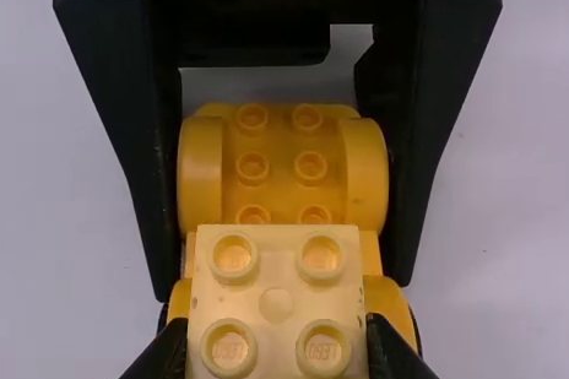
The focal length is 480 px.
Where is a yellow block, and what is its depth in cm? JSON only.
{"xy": [277, 371], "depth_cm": 8.6}
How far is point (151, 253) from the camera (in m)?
0.123
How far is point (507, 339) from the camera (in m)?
0.135
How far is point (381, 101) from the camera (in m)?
0.140
